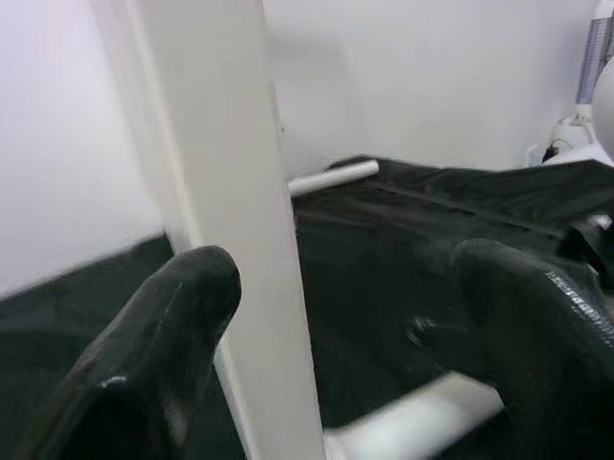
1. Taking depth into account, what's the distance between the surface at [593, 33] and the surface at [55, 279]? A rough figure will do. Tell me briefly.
Approximately 1.22 m.
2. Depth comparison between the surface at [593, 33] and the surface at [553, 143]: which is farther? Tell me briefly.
The surface at [553, 143] sits farther back.
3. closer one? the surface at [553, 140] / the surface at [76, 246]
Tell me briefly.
Looks like the surface at [76, 246].
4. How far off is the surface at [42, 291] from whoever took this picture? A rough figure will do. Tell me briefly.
It's roughly 0.52 m from the lens.
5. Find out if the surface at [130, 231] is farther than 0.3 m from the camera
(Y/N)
Y
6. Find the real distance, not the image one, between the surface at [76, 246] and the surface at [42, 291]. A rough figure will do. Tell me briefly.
Estimated: 0.07 m.
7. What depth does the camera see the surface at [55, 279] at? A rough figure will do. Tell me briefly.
Estimated at 0.53 m.
